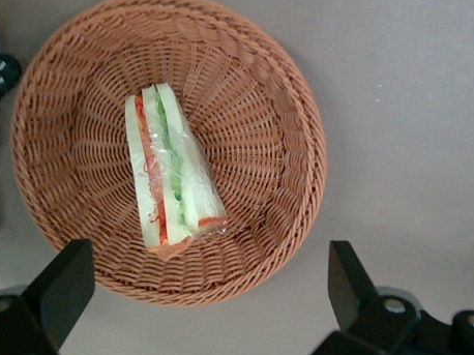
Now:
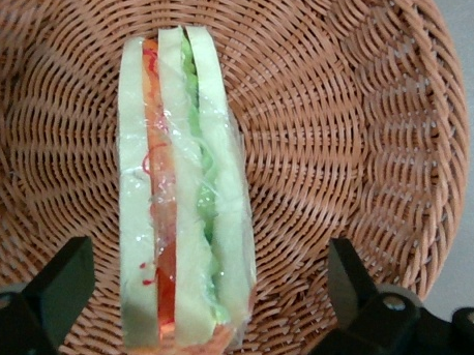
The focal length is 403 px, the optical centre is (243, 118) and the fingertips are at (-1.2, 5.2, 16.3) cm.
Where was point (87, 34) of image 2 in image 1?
[104, 97]
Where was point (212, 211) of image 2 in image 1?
[178, 184]
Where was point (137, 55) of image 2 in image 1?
[132, 107]
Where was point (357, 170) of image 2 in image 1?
[278, 144]
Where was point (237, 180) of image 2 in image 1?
[190, 167]
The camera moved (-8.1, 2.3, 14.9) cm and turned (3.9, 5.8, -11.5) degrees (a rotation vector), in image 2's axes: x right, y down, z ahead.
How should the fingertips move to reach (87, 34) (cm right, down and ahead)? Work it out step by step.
Same point in image 1: (104, 97)
Lens distortion: small
With the camera's turn undone = (104, 97) rotated by (-3.9, -5.8, 11.5) degrees = (62, 92)
Shift in y = 92 - 34 = 58 px
Pixels from centre = 92 - 118 = -26 px
Depth = (focal length · move down - pixels from centre · move ahead) / shift = (403 · 2.3 - (-26) · 14.9) / 58 = (926.9 - (-387.4)) / 58 = 1314.3 / 58 = 22.7 cm
Right of the camera = (x - centre x) · depth / focal length = (87 - 243) · 22.7 / 403 = -8.8 cm
Down from the camera = (y - centre y) · depth / focal length = (34 - 118) · 22.7 / 403 = -4.7 cm
From the fingertips = (right, down, depth) - fingertips = (-8.8, -4.7, 22.7) - (-1.2, 5.2, 16.3) = (-7.6, -9.9, 6.4) cm
Between the fingers? no
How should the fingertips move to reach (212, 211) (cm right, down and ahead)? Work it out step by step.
Same point in image 1: (178, 184)
Lens distortion: small
With the camera's turn undone = (178, 184) rotated by (-3.9, -5.8, 11.5) degrees = (119, 195)
Shift in x = 119 - 212 = -93 px
Pixels from centre = 119 - 243 = -124 px
Depth = (focal length · move right - pixels from centre · move ahead) / shift = (403 · (-8.1) - (-124) · 14.9) / (-93) = (-3264.3 - (-1847.6)) / (-93) = -1416.7 / (-93) = 15.2 cm
Right of the camera = (x - centre x) · depth / focal length = (212 - 243) · 15.2 / 403 = -1.2 cm
Down from the camera = (y - centre y) · depth / focal length = (211 - 118) · 15.2 / 403 = 3.5 cm
From the fingertips = (right, down, depth) - fingertips = (-1.2, 3.5, 15.2) - (-1.2, 5.2, 16.3) = (0.0, -1.7, -1.1) cm
Between the fingers? no
